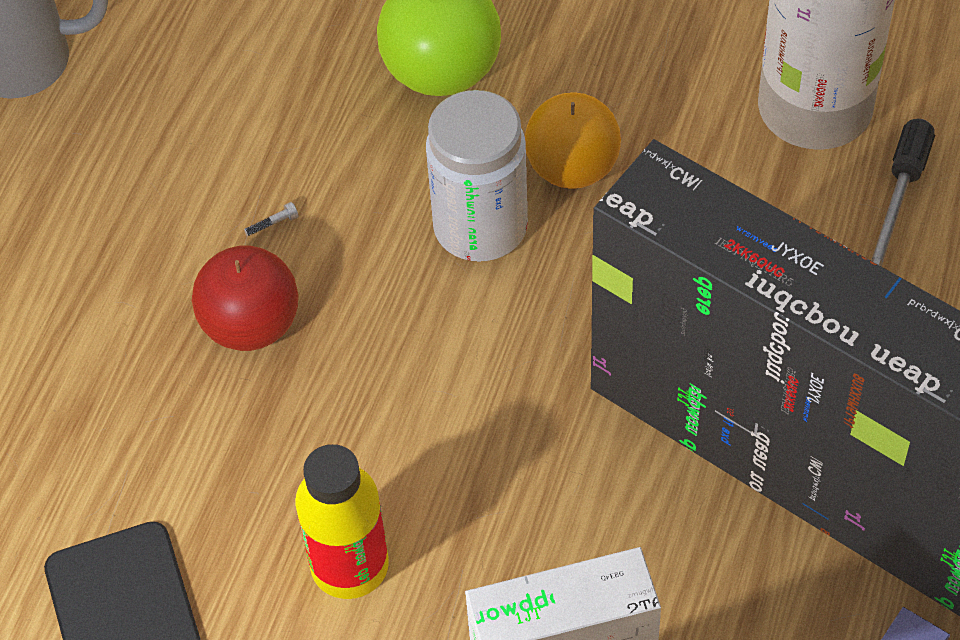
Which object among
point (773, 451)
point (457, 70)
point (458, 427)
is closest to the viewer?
point (773, 451)

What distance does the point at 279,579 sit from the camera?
1.268 metres

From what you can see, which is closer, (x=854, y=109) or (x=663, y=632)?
(x=663, y=632)

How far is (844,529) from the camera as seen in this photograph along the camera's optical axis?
4.107ft

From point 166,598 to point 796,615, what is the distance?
1.185 ft

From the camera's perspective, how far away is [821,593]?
1251 millimetres

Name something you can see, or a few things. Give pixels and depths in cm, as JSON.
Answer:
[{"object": "bolt", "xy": [274, 219], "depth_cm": 139.5}, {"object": "screwdriver", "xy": [906, 173], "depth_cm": 139.0}]

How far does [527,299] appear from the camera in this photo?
4.480 feet

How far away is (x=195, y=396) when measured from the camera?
1336mm

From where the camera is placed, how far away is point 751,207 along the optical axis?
1.163 metres

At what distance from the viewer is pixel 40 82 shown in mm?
1461

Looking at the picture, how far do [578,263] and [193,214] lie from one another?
0.825ft

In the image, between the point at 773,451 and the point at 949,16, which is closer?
the point at 773,451

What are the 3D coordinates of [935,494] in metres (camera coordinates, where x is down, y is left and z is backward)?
(0.093, -0.242, -1.158)

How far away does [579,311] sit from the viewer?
1359 mm

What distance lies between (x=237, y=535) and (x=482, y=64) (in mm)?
352

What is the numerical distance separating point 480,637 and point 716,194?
27.2 centimetres

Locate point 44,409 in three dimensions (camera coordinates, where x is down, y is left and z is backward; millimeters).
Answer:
(55, 267, -1335)
